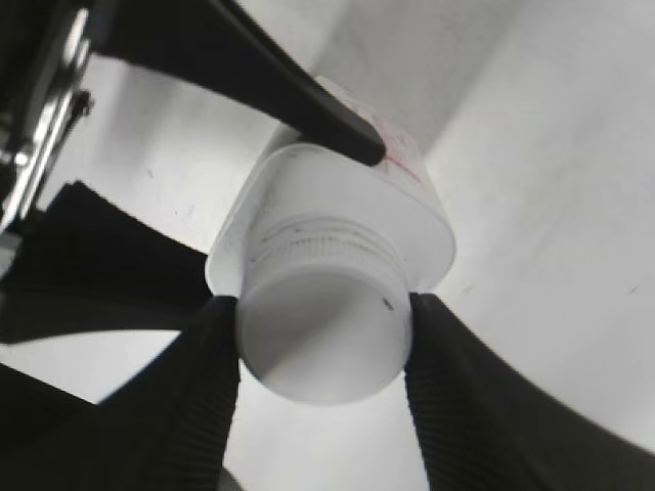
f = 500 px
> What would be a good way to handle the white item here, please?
Grip gently and keep it upright.
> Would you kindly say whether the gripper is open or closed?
Partly closed, around an object.
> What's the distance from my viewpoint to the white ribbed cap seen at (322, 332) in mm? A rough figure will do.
103
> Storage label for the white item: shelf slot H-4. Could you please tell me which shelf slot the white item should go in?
The white item should go in shelf slot H-4.
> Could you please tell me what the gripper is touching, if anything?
The gripper is holding a white bottle by its round cap.
